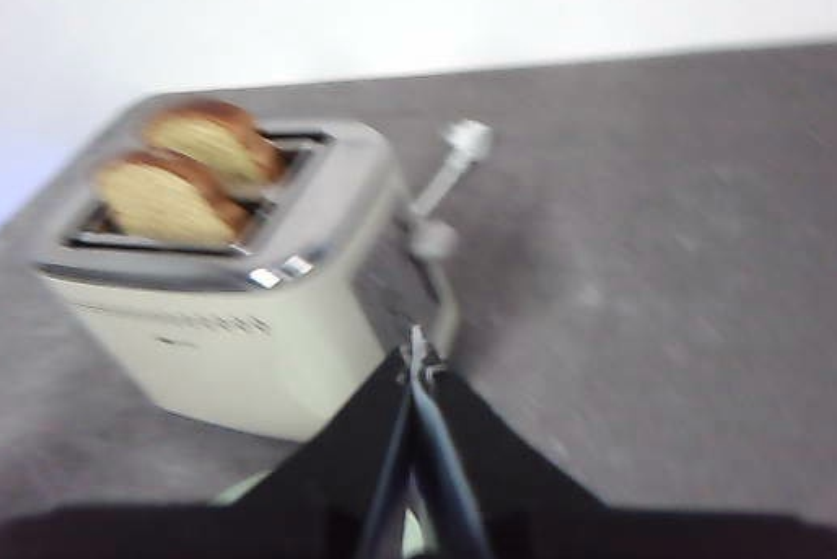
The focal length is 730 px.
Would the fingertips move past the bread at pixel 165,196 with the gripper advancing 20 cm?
no
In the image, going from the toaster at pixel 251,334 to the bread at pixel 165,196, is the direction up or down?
up
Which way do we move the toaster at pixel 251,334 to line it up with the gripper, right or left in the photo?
right
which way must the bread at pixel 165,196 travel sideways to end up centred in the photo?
right
